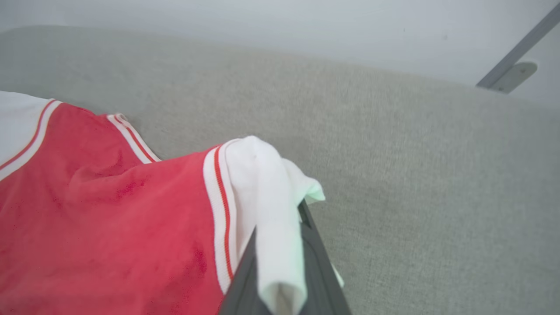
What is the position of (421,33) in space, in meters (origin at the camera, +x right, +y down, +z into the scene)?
(0.229, -0.201, 0.337)

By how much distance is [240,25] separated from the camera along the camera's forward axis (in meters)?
0.41

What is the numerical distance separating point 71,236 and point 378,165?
0.31 meters

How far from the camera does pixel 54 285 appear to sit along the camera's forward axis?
0.586ft

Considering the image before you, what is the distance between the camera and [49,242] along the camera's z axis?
0.20 meters

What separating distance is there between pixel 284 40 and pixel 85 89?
339 millimetres

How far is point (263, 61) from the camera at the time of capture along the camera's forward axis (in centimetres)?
29.4

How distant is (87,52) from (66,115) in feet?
0.58

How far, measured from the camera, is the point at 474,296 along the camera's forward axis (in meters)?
0.18

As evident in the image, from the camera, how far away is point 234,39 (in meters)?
0.44

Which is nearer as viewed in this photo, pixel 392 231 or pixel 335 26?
pixel 392 231

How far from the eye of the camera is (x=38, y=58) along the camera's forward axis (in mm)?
360

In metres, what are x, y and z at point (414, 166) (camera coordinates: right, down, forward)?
(0.143, 0.009, 0.225)

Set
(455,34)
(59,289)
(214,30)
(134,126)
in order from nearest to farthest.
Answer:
(59,289) → (134,126) → (455,34) → (214,30)

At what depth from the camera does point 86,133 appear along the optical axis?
24.0 cm

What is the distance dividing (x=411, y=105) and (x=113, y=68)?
1.369 feet

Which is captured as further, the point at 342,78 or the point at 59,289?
the point at 342,78

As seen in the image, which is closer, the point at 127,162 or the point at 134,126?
the point at 127,162

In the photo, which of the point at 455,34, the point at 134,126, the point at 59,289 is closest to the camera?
the point at 59,289

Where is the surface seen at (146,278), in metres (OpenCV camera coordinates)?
(-0.106, 0.098, 0.172)

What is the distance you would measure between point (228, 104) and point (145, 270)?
19.0 cm

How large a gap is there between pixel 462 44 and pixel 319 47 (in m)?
0.23

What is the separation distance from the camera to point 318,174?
226 millimetres
